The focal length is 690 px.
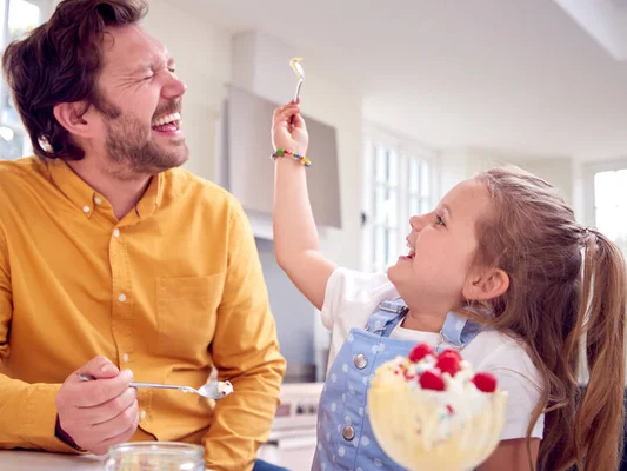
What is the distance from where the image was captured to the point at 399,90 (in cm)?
515

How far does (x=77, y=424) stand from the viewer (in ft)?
3.36

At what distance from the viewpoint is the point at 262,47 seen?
4.21 metres

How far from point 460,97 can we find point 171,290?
4.16 metres

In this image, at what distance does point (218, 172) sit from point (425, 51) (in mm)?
1565

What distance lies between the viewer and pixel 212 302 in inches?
61.4

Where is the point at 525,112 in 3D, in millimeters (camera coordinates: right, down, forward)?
(1677, -974, 5534)

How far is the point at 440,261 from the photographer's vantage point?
111cm

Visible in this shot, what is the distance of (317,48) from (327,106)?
586mm

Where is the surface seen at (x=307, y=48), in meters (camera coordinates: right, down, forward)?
(-0.04, -1.19, 4.44)

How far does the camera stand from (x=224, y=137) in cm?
396

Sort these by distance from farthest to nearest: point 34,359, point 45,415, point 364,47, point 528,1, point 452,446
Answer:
1. point 364,47
2. point 528,1
3. point 34,359
4. point 45,415
5. point 452,446

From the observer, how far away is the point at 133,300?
1.46 meters

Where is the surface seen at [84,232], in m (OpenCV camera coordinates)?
(-0.49, -0.01, 1.47)

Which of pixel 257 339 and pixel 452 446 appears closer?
pixel 452 446

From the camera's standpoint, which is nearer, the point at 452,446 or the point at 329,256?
the point at 452,446

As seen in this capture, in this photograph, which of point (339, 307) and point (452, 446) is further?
point (339, 307)

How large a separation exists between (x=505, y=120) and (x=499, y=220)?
4.90 m

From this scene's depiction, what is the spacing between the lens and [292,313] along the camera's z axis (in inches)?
172

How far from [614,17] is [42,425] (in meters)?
4.57

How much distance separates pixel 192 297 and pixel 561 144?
5.56 metres

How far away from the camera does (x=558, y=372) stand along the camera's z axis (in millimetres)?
1089

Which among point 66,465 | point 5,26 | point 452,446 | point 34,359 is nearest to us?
point 452,446
